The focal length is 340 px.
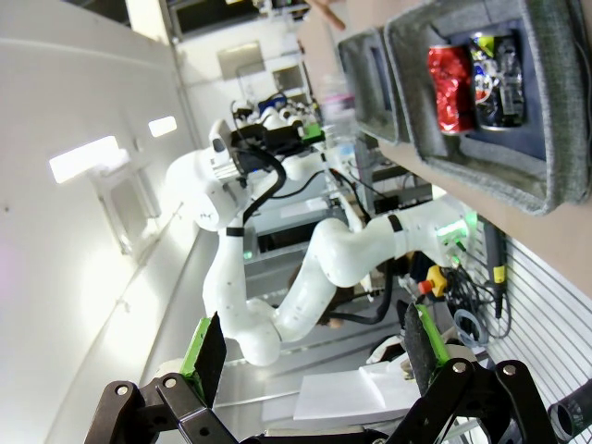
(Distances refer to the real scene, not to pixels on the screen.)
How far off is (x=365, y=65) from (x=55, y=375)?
1959 mm

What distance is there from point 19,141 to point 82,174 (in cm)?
62.5

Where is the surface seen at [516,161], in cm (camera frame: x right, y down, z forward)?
(27.2, -8.4, 34.5)

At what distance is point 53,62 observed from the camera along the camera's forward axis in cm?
179.8

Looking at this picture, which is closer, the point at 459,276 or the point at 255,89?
the point at 459,276

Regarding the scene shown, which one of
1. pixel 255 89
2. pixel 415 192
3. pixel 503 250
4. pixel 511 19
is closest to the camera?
pixel 511 19

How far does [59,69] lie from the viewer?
188.1 cm

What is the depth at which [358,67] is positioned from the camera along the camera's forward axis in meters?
0.751

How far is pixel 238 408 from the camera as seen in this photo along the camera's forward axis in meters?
3.388

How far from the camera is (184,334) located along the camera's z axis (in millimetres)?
3198

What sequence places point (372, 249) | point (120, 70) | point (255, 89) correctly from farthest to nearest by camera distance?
point (255, 89) > point (120, 70) > point (372, 249)

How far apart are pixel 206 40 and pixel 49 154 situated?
397.5 centimetres

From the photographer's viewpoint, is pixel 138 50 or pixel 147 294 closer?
pixel 147 294

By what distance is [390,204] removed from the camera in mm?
2061

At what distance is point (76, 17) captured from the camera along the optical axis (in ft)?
6.836

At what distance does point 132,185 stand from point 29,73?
1408 mm

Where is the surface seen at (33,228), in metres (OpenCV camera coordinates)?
(-1.445, -0.011, 1.494)

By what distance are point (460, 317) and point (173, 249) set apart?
120.59 inches

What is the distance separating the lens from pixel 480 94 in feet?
1.028

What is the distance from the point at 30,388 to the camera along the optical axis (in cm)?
115.1

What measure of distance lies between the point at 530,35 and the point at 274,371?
4076mm

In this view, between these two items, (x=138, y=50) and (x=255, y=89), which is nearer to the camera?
(x=138, y=50)

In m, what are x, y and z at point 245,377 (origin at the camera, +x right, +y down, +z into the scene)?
(-0.569, 1.763, 3.760)
